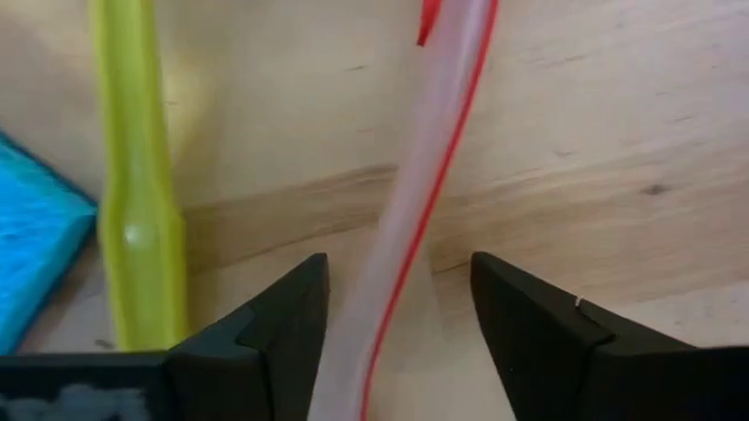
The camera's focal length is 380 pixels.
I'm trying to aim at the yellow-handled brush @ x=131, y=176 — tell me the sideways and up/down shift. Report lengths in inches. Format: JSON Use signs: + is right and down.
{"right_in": -2.8, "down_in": -1.2}
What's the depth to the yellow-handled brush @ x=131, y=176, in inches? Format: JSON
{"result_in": 3.7}
